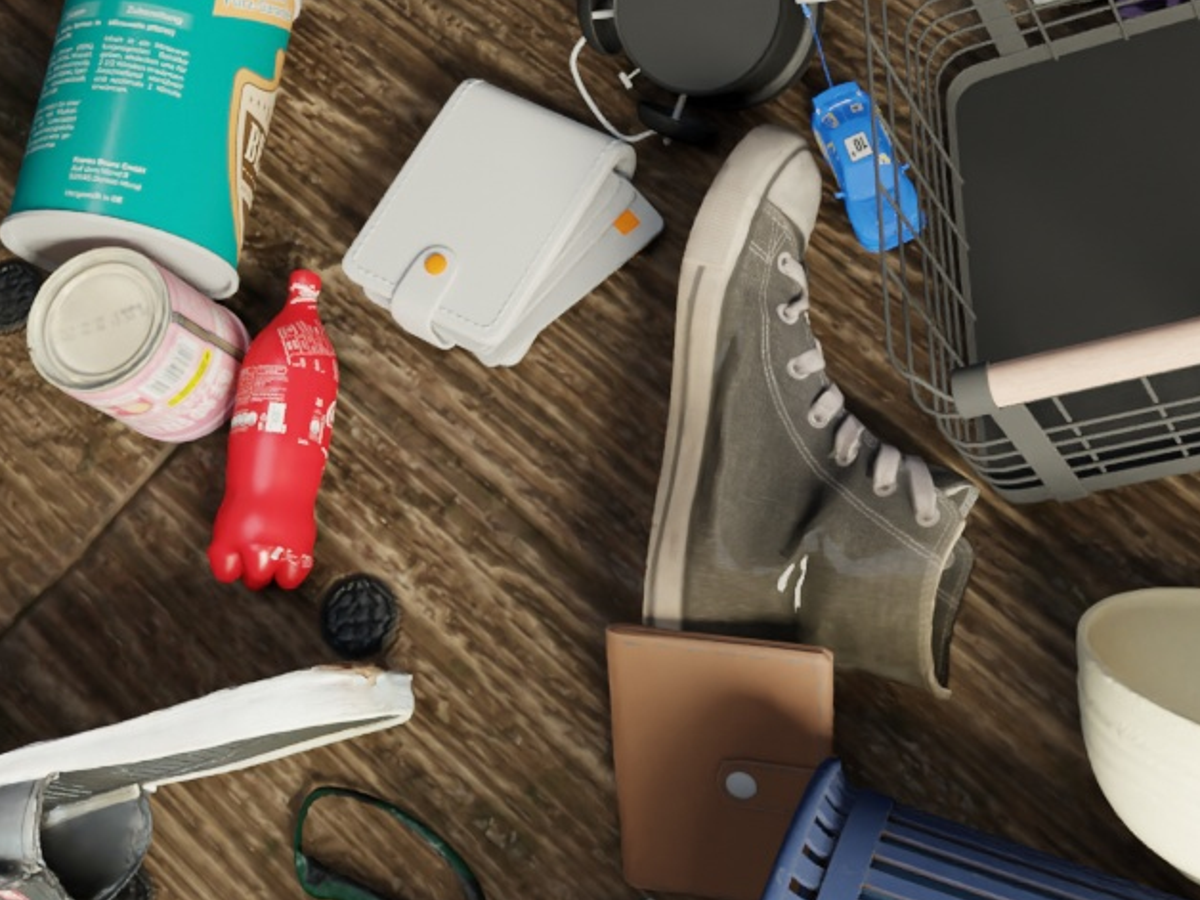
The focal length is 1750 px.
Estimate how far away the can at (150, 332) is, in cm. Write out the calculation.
Edge pixels: (37, 291), (233, 396)
Actual size across the view ≈ 9.7 cm
Apparent size = √((233 - 37)² + (396 - 291)²) = 222 px
Depth = focal length × actual size / apparent size = 1750 × 9.7 / 222 = 76.5 cm
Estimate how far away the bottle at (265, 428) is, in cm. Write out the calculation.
Edge pixels: (303, 269), (257, 590)
Actual size across the view ≈ 14.1 cm
Apparent size = √((303 - 257)² + (590 - 269)²) = 324 px
Depth = focal length × actual size / apparent size = 1750 × 14.1 / 324 = 76.2 cm
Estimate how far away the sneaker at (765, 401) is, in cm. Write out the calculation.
Edge pixels: (801, 136), (743, 637)
Actual size across the view ≈ 20.0 cm
Apparent size = √((801 - 743)² + (637 - 136)²) = 504 px
Depth = focal length × actual size / apparent size = 1750 × 20.0 / 504 = 69.4 cm
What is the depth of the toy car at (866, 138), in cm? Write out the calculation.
Edge pixels: (797, 0), (902, 245)
Actual size across the view ≈ 11.5 cm
Apparent size = √((902 - 797)² + (245 - 0)²) = 267 px
Depth = focal length × actual size / apparent size = 1750 × 11.5 / 267 = 75.4 cm
